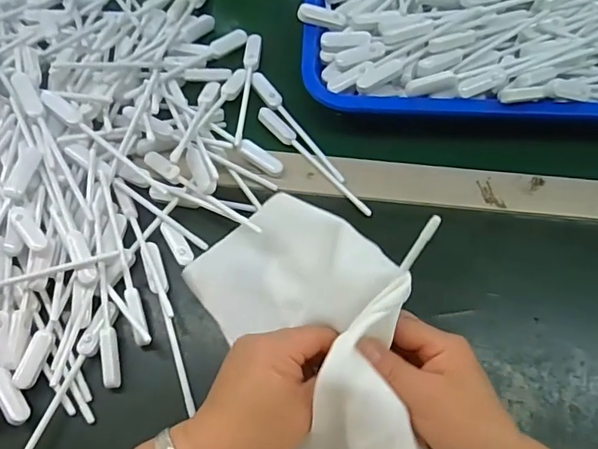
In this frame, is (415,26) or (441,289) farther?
(415,26)

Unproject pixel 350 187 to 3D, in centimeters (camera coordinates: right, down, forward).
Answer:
(4.5, -3.0, 43.1)

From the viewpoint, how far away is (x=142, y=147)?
1.466 ft

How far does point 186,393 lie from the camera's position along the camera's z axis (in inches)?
13.81

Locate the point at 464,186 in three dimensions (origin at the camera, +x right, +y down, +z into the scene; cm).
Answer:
(14.7, -3.1, 43.5)

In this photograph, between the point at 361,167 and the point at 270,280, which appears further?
the point at 361,167

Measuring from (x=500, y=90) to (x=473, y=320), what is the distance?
199mm

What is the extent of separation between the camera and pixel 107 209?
39.9cm

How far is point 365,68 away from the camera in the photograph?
444 mm

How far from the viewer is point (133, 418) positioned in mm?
365

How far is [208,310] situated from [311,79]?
0.723ft

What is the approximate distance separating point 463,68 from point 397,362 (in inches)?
10.83

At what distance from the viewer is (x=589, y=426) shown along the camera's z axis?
34.5 centimetres

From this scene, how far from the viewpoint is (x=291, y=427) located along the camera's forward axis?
0.28 m

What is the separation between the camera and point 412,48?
0.44 metres

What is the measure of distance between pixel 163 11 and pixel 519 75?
0.35 meters

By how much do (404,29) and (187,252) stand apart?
0.27 m

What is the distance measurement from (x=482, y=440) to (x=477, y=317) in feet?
0.40

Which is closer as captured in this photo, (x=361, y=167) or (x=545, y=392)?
(x=545, y=392)

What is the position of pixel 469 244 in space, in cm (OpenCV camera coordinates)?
(14.2, 1.9, 40.5)

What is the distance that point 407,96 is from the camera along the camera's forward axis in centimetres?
43.4
